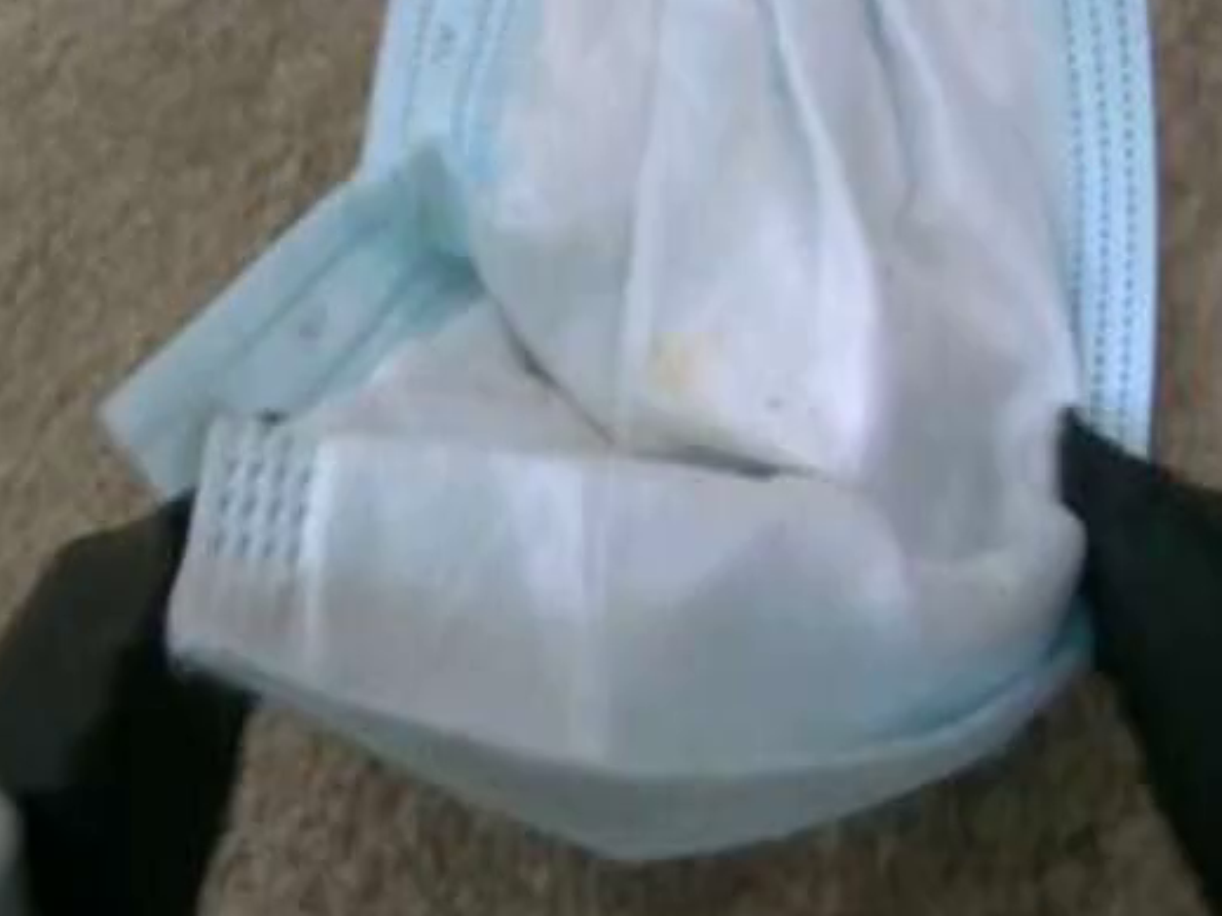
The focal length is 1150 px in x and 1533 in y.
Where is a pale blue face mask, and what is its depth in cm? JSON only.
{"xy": [406, 321], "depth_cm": 14.1}
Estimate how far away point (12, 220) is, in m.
0.158
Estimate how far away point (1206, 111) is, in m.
0.144
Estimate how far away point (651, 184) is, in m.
0.132
